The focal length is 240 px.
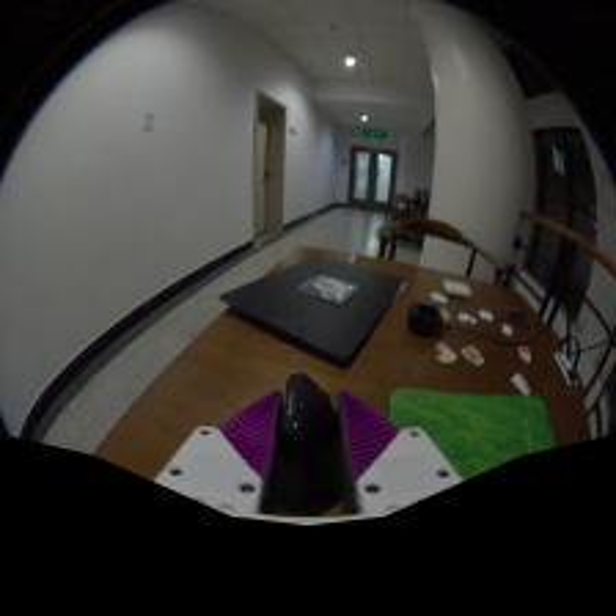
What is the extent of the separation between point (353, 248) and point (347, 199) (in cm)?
365.1

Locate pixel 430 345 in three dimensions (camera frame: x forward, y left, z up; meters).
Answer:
(0.320, -0.180, -0.056)

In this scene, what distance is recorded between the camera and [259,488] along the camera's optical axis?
6.3cm

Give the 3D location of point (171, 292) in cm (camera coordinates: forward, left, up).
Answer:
(182.7, 117.0, 12.3)

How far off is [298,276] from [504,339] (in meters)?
0.428

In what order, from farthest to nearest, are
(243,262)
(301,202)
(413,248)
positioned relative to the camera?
1. (301,202)
2. (413,248)
3. (243,262)

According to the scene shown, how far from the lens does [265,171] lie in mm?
3123

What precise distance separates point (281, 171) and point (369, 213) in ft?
12.228

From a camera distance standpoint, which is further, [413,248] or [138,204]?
[413,248]

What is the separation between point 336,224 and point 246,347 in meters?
4.517

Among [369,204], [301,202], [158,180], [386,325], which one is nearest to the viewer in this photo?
[386,325]

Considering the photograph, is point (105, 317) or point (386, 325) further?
point (105, 317)

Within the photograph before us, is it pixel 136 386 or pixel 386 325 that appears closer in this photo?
pixel 386 325

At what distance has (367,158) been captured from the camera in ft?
17.532

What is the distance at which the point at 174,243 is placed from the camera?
1718mm

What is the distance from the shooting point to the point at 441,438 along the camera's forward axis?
0.608ft

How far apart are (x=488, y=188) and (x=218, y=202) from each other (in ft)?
7.449

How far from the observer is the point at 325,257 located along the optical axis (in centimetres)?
60.8

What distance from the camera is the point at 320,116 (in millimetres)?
3790

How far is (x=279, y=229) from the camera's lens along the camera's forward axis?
11.756ft

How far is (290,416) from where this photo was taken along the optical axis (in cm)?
11.7

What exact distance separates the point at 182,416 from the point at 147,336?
5.197ft

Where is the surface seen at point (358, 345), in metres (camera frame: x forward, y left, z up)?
(0.302, -0.065, -0.049)
